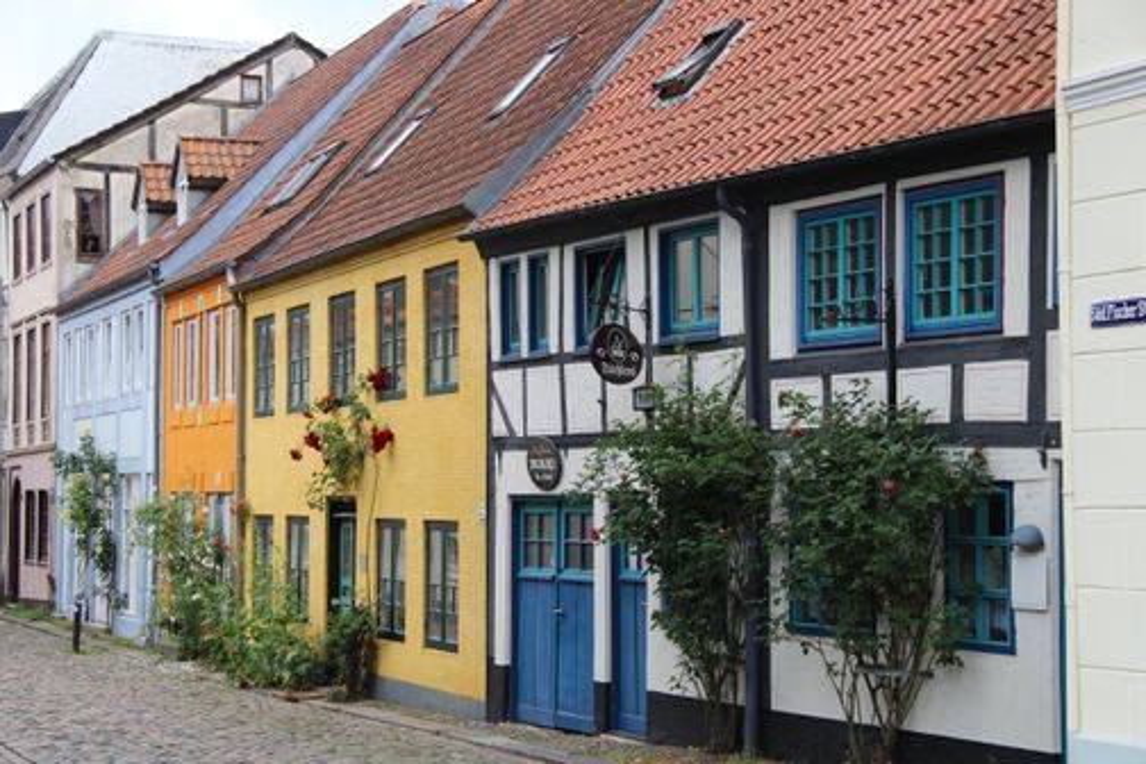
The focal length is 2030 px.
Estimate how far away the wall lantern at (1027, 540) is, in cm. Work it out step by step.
Edges: (1009, 538), (1044, 538)
Physical size ≈ 21.9 cm
Size in pixels = 1044 - 1009 = 35 px
Distance from the camera = focal length × physical size / size in pixels = 2030 × 21.9 / 35 = 1270.2 cm
